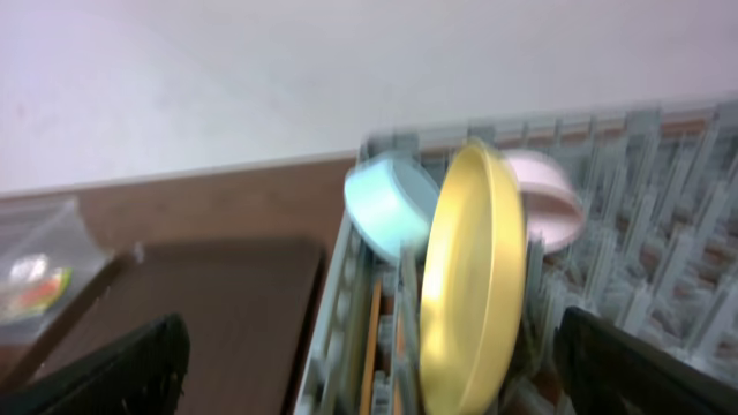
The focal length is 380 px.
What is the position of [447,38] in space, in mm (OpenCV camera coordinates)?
(119, -242, 540)

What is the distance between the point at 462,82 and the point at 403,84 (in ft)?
0.301

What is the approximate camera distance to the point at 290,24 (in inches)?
21.42

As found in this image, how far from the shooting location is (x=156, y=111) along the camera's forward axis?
0.638m

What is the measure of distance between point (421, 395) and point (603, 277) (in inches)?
7.22

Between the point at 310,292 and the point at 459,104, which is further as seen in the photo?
the point at 459,104

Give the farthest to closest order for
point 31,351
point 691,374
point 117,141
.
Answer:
1. point 117,141
2. point 31,351
3. point 691,374

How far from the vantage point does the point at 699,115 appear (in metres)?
0.430

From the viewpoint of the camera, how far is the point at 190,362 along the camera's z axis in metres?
0.363

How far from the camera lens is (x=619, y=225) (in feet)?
1.340

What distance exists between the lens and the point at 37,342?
0.413 metres

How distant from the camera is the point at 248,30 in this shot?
552 millimetres

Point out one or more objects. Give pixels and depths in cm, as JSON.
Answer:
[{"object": "plate", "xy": [467, 277], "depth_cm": 29.2}, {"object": "blue bowl", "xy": [386, 201], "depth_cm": 34.1}]

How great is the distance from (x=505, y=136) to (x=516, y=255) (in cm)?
34.8

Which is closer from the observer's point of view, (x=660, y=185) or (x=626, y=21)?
(x=660, y=185)

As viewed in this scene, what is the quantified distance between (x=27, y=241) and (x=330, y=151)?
16.64 inches

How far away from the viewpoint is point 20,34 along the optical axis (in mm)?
581

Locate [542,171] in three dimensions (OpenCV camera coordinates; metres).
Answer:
(0.145, -0.028, 0.307)
